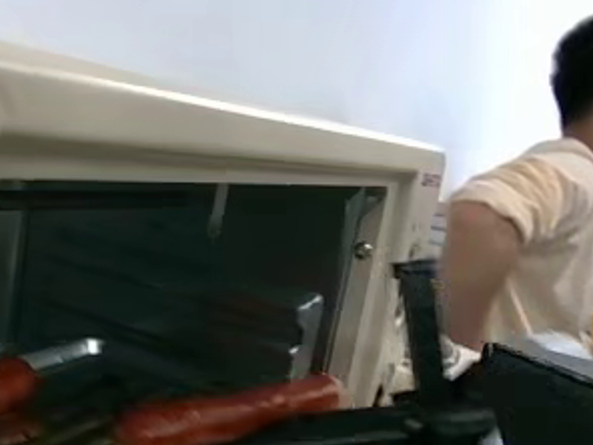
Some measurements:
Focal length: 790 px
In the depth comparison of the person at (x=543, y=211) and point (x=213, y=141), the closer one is point (x=213, y=141).
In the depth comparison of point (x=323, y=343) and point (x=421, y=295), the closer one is point (x=421, y=295).
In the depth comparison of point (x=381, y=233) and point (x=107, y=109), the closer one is point (x=107, y=109).
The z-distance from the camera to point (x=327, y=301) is 36.5 centimetres.
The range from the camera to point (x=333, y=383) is 33.0 centimetres.
